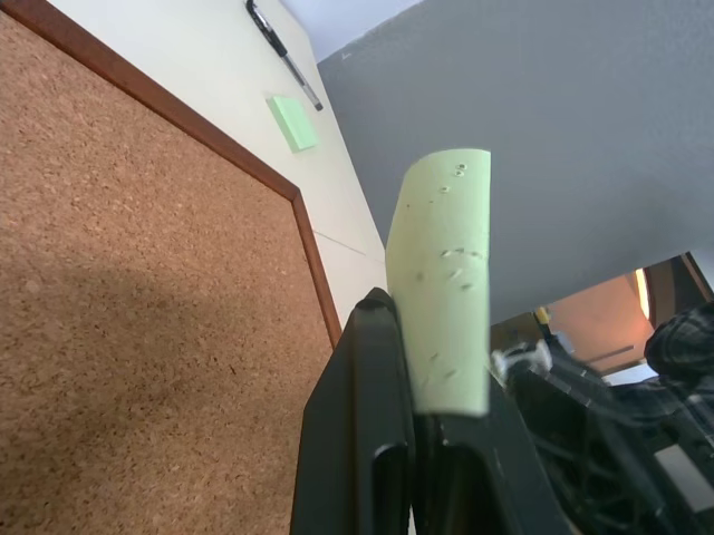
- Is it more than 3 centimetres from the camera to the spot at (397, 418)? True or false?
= True
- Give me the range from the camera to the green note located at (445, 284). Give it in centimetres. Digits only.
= 7.4
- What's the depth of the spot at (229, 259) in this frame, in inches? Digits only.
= 8.0
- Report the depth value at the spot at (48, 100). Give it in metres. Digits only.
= 0.141
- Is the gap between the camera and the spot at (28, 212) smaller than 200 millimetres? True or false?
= True
